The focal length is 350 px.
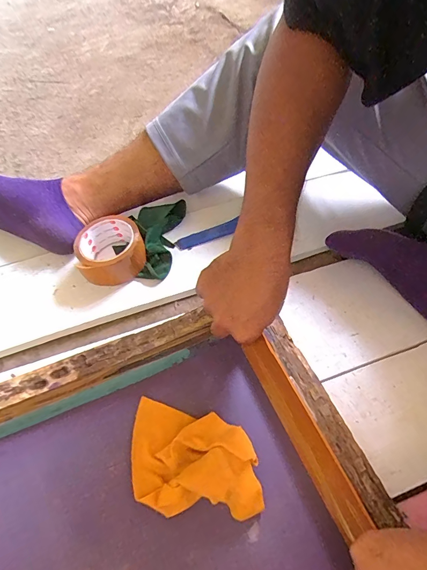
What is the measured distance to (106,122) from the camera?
779 millimetres

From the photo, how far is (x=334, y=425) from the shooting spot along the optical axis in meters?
0.370

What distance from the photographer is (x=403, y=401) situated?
41.9cm

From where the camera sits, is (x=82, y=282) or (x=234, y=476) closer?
(x=234, y=476)

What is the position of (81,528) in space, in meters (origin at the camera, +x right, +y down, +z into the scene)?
(-0.131, 0.242, 0.352)

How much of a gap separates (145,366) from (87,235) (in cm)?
21.7

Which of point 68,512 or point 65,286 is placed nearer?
point 68,512

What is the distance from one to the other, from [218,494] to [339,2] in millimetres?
445

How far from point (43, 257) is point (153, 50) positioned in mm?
729

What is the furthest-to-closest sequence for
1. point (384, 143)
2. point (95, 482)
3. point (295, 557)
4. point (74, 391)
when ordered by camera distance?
1. point (384, 143)
2. point (74, 391)
3. point (95, 482)
4. point (295, 557)

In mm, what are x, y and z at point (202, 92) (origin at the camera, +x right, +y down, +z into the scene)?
(-16, -278, 512)

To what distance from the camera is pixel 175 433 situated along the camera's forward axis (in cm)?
39.6

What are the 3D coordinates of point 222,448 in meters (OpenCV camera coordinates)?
(0.009, 0.165, 0.358)

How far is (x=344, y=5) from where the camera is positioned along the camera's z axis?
295 millimetres

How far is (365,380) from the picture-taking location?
43.3 cm

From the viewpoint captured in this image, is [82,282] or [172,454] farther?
[82,282]

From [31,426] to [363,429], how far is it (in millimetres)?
375

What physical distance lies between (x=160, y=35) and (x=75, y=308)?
918mm

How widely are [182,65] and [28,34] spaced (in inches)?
19.39

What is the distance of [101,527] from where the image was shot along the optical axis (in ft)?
1.158

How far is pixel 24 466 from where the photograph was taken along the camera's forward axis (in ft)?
1.247

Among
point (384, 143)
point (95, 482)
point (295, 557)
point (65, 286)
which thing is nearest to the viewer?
point (295, 557)

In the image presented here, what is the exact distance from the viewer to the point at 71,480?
375 millimetres
